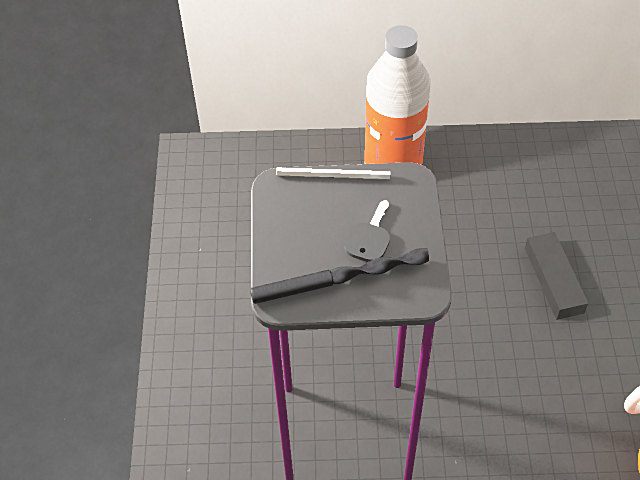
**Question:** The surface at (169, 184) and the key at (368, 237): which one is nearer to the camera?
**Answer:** Closer: the key at (368, 237)

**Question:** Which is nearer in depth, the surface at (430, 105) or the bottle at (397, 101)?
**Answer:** The nearer one is the bottle at (397, 101).

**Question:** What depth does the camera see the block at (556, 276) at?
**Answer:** I'd estimate 993 millimeters.

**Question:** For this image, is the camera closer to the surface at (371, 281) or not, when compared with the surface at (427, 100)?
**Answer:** Yes

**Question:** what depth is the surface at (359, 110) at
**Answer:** Close to 1592 millimeters.

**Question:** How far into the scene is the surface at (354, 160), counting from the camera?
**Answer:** Looks like 1106 millimeters.

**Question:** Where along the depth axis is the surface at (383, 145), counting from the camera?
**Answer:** Roughly 1026 millimeters from the viewpoint.

